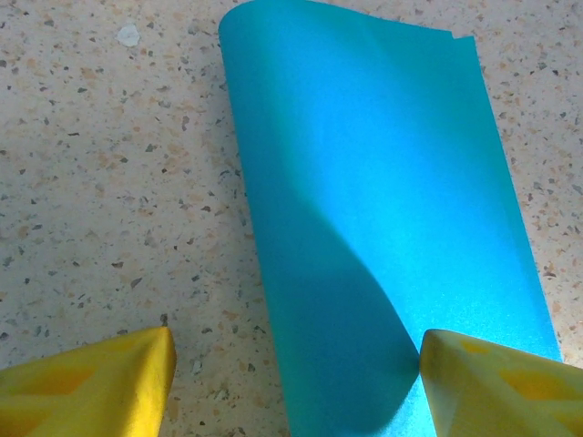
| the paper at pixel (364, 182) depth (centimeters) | 10.0 |
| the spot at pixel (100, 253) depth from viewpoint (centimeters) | 10.6 |
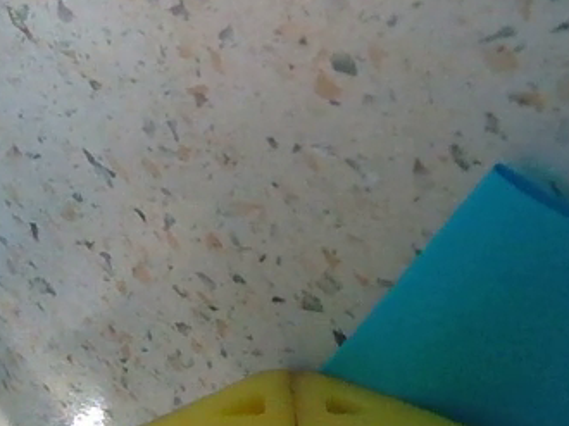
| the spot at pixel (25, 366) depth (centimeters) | 14.2 |
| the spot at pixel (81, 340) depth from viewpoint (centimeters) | 12.3 |
